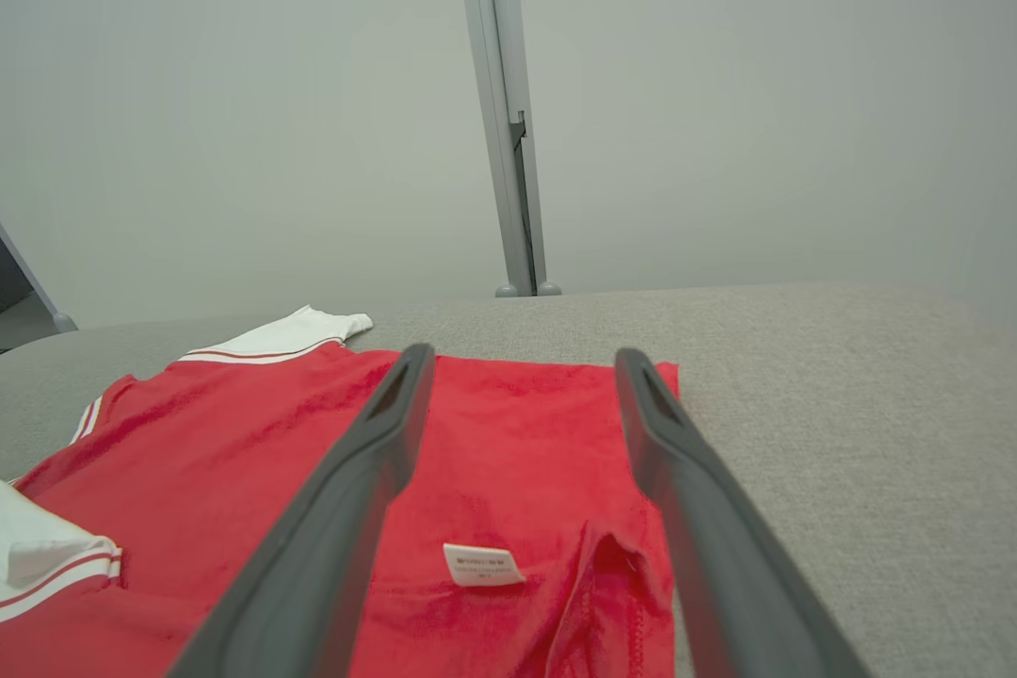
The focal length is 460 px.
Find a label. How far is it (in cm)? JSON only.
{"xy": [483, 564], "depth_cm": 17.0}
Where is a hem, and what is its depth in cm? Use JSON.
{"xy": [654, 618], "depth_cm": 16.7}
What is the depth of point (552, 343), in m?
0.36
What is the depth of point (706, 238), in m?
0.67
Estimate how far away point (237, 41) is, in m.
0.61
